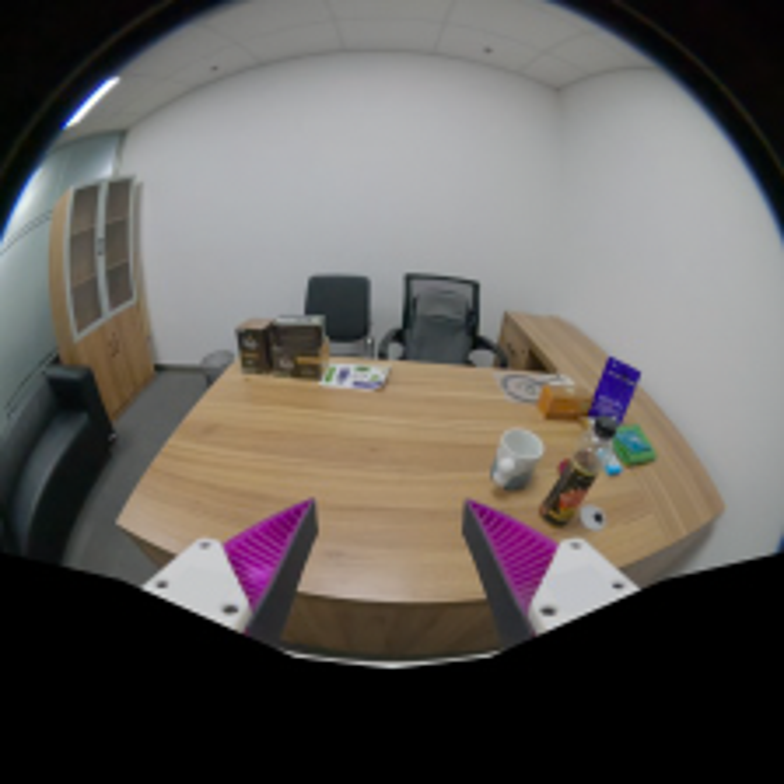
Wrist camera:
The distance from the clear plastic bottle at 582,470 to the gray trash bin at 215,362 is 2058 mm.
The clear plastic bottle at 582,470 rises 219 mm from the table.
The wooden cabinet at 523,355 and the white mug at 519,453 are 930 mm apart.
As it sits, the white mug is 93 mm tall.
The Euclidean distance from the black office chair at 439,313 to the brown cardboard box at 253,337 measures 985 mm.
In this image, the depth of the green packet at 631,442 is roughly 639 mm.
